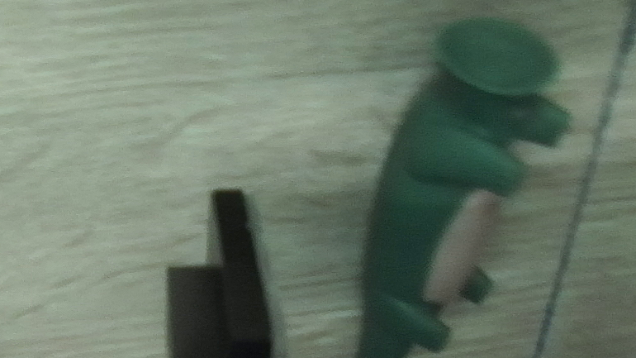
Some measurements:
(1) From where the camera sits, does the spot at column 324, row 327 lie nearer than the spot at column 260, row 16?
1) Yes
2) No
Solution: 2)
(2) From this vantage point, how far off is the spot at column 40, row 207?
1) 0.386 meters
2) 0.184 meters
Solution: 2)
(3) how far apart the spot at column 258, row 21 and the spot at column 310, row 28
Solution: 0.011 meters.
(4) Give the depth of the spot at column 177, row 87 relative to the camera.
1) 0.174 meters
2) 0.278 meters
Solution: 1)
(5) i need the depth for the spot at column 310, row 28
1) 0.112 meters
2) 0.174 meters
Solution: 2)
